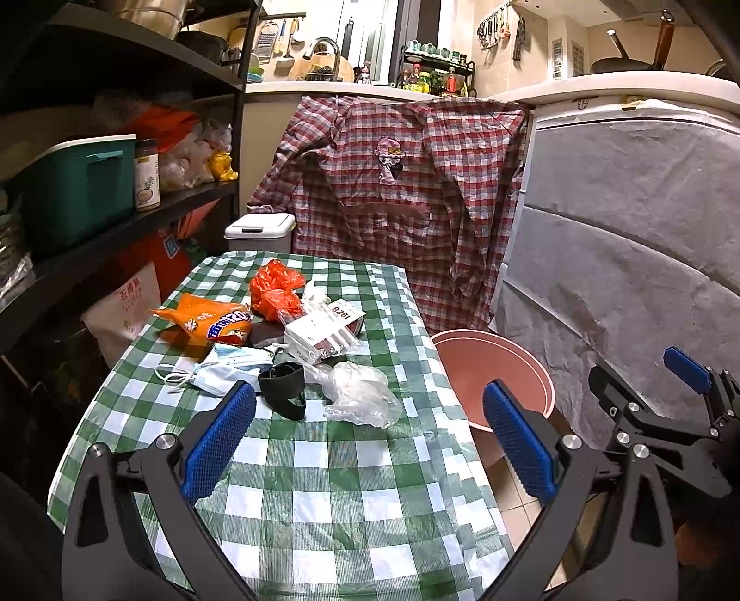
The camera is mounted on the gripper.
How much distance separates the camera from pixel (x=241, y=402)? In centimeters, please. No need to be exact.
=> Approximately 9 centimeters.
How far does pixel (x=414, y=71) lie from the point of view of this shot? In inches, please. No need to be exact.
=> Looks like 43 inches.
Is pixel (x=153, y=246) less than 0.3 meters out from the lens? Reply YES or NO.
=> NO
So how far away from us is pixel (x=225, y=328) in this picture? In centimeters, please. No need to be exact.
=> That's 30 centimeters.
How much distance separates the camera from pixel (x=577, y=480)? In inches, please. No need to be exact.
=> It's about 2 inches away.
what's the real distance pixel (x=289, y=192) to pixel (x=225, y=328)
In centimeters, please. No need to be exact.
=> Close to 75 centimeters.
